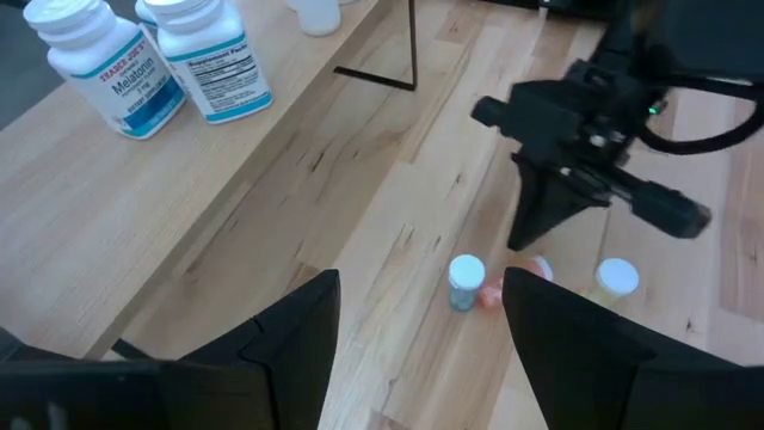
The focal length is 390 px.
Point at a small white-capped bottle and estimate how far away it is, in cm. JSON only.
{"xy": [208, 51], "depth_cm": 22.5}
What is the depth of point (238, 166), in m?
0.249
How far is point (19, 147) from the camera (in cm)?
27.3
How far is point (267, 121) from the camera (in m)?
0.267
